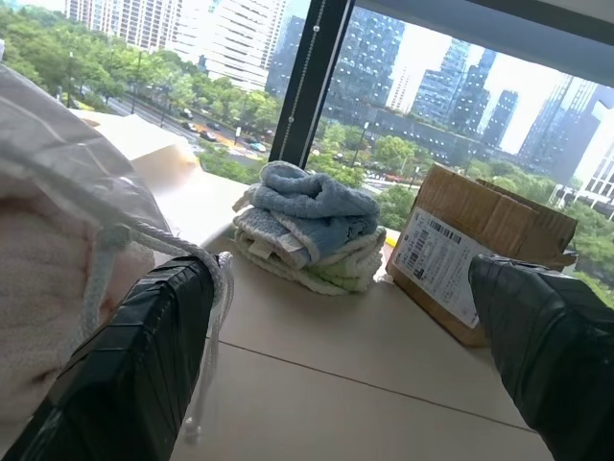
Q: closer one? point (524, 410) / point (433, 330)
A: Point (524, 410).
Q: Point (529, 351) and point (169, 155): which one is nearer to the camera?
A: Point (529, 351).
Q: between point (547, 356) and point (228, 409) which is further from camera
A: Point (228, 409).
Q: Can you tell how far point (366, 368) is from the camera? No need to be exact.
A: 27 cm.
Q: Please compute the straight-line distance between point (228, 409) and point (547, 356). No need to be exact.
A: 18 cm.
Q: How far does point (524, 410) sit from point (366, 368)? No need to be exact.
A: 21 cm.
